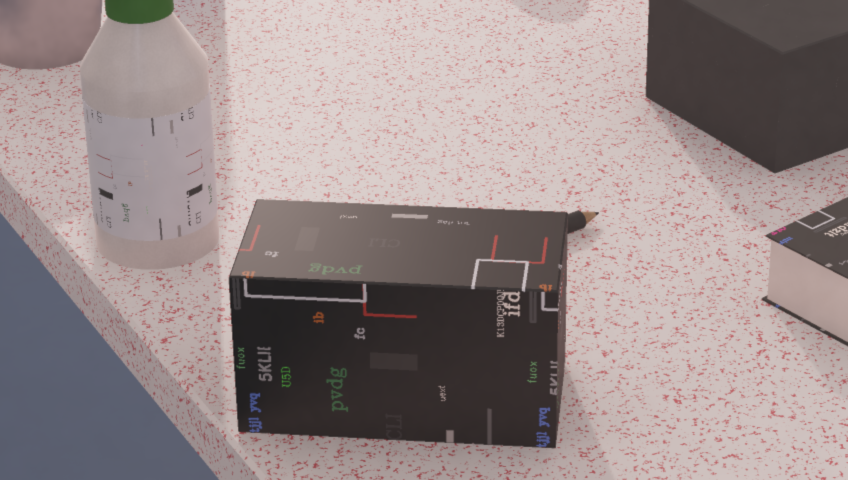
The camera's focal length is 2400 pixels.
I'm wondering whether the box at <400, 322> is less wide than 57 mm. no
camera to the bottle at <149, 138> distance pls
[mm] Digits only. 1052
